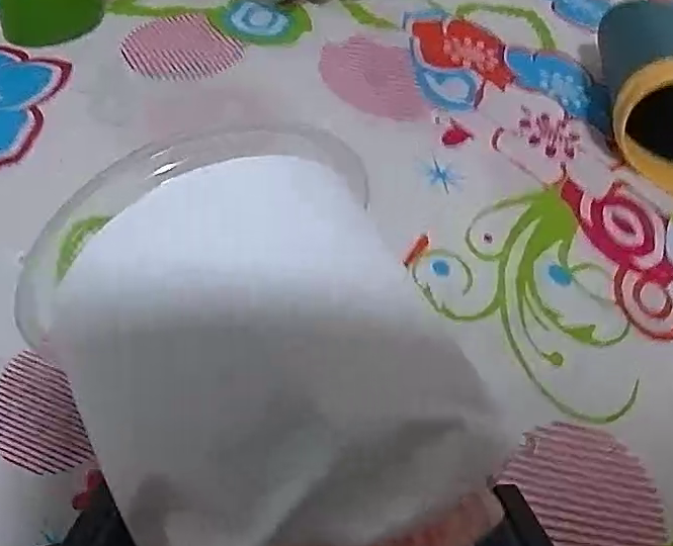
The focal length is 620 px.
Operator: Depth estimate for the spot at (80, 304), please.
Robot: ~10 cm.
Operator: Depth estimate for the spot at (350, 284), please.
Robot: ~10 cm.
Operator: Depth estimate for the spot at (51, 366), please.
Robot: ~15 cm.
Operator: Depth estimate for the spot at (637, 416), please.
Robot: ~17 cm.
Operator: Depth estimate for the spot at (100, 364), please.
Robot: ~10 cm.
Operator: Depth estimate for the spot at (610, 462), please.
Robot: ~16 cm.
